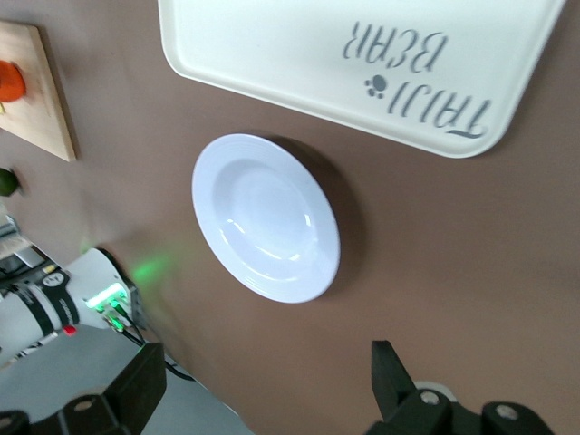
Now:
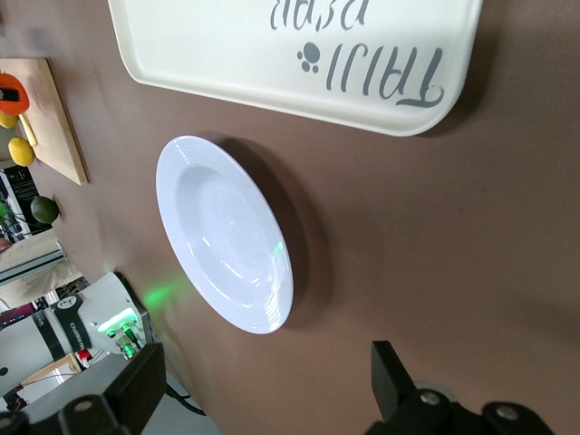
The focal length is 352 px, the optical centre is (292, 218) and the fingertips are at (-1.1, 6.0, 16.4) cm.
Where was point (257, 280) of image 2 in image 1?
[290, 258]
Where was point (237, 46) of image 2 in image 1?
[304, 64]
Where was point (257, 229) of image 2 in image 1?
[303, 216]
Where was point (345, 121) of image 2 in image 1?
[401, 139]
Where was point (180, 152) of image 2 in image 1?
[232, 147]
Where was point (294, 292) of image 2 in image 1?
[338, 269]
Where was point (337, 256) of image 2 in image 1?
[374, 241]
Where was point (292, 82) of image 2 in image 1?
[355, 102]
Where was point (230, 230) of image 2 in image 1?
[265, 215]
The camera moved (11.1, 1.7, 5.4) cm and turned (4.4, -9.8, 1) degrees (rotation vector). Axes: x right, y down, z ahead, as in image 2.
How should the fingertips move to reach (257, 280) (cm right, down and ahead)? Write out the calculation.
Same point in image 1: (290, 258)
Lens distortion: small
Without the rotation = (290, 258) rotated by (-4.4, 9.8, -1) degrees = (352, 286)
Disparity in x = 352 − 257 = 95 px
Pixels from centre = 352 − 292 = 60 px
Depth = (focal length × move right − pixels from centre × move ahead) / disparity = (352 × 11.1 − 60 × 5.4) / 95 = (3907.2 − 324) / 95 = 3583.2 / 95 = 37.7 cm
Right of the camera = (x − centre x) × depth / focal length = (257 − 292) × 37.7 / 352 = -3.7 cm
Down from the camera = (y − centre y) × depth / focal length = (280 − 218) × 37.7 / 352 = 6.6 cm
From the fingertips = (right, down, depth) − fingertips = (-3.7, 6.6, 37.7) − (-1.1, 6.0, 16.4) = (-2.6, 0.6, 21.3) cm
Would the fingertips close on that exact spot? no
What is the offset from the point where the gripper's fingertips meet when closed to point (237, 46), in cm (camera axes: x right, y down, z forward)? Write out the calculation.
Same point in image 1: (304, 64)
Lens distortion: small
Without the rotation = (304, 64) rotated by (-4.4, 9.8, -1) degrees = (361, 92)
Disparity in x = 361 − 237 = 124 px
Pixels from centre = 361 − 292 = 69 px
Depth = (focal length × move right − pixels from centre × move ahead) / disparity = (352 × 11.1 − 69 × 5.4) / 124 = (3907.2 − 372.6) / 124 = 3534.6 / 124 = 28.5 cm
Right of the camera ≈ -4.4 cm
Down from the camera ≈ -14.1 cm
From the fingertips = (right, down, depth) − fingertips = (-4.4, -14.1, 28.5) − (-1.1, 6.0, 16.4) = (-3.3, -20.1, 12.1) cm
Would the fingertips close on that exact spot? no
